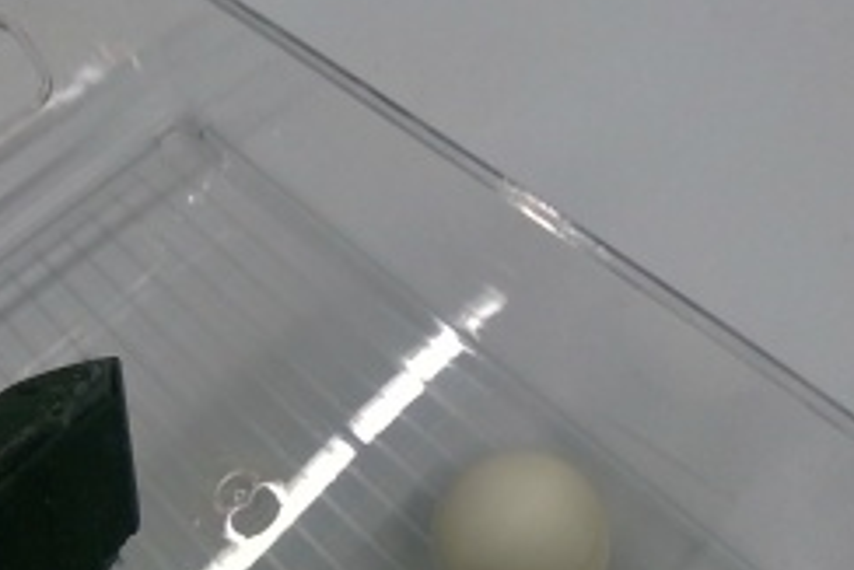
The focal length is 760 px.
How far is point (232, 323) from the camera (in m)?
0.24
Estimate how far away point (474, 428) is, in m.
0.22
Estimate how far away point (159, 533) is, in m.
0.21
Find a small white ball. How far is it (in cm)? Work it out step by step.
Location: (523, 519)
Edge pixels: (435, 540), (607, 540)
Size in pixels = 607 - 435 = 172 px
True size ≈ 4.4 cm
Depth = focal length · true size / size in pixels = 760 · 4.4 / 172 = 19.4 cm
